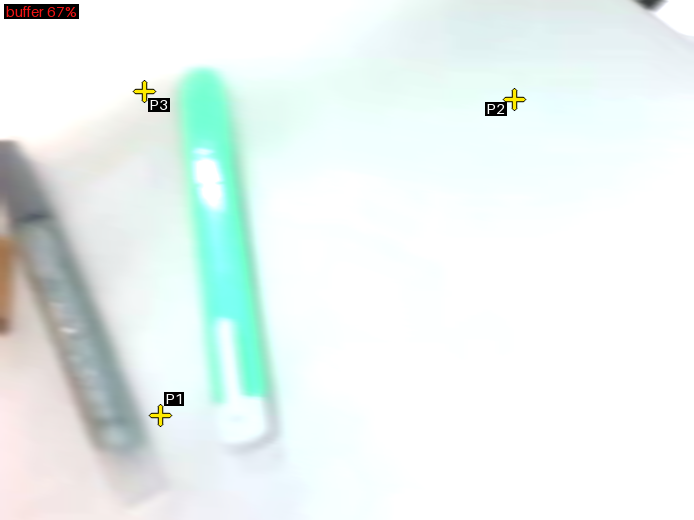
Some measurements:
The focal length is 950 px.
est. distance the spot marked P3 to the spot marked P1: 0.114 metres.
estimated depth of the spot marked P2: 0.303 metres.
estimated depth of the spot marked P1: 0.296 metres.
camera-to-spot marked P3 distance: 0.332 metres.
